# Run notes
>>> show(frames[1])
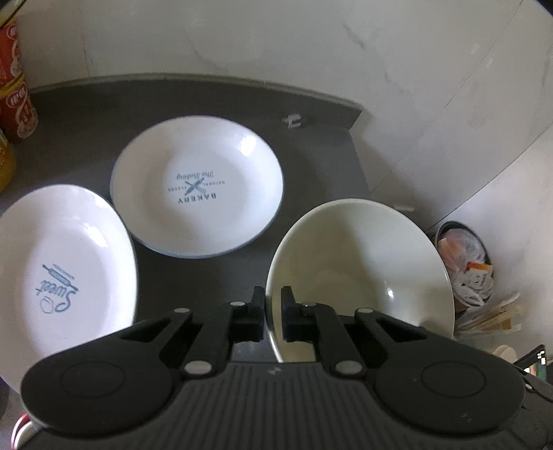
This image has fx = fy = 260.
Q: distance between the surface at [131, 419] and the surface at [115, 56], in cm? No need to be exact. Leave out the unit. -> 39
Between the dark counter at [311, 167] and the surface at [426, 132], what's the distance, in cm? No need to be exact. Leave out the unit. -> 29
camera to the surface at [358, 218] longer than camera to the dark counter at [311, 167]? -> No.
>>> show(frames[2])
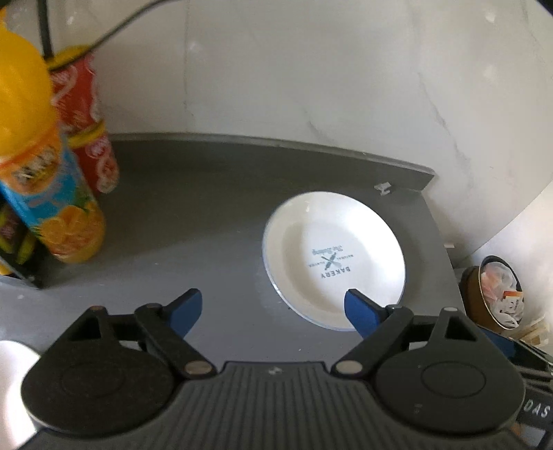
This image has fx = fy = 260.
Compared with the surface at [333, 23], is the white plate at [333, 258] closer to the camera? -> No.
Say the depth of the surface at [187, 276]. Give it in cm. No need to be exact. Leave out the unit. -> 27
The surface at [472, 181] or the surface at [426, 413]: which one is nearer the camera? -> surface at [426, 413]
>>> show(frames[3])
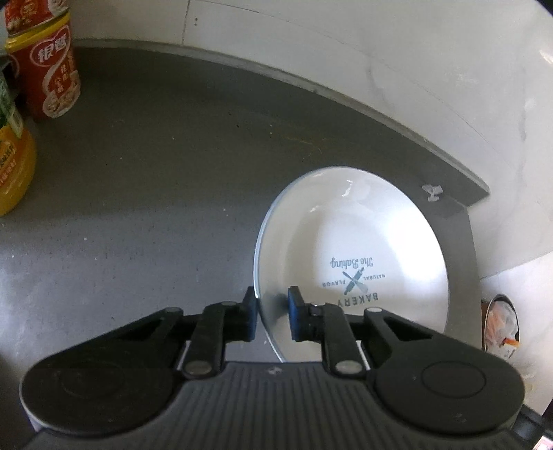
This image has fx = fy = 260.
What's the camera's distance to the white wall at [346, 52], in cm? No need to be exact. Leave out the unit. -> 17
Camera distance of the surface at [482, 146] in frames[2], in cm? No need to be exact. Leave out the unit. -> 36
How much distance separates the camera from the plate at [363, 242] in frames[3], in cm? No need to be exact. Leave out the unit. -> 20
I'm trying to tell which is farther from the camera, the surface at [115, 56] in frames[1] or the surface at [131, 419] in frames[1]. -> surface at [115, 56] in frames[1]
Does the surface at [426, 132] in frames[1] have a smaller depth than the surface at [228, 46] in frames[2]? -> No.
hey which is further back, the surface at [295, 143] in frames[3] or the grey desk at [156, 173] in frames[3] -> surface at [295, 143] in frames[3]
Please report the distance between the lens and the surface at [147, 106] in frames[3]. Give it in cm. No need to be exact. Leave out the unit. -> 20
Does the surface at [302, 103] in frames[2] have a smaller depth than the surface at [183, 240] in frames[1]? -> No.
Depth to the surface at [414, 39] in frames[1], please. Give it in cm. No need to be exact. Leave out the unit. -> 25
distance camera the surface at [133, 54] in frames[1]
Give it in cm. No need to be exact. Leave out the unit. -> 25
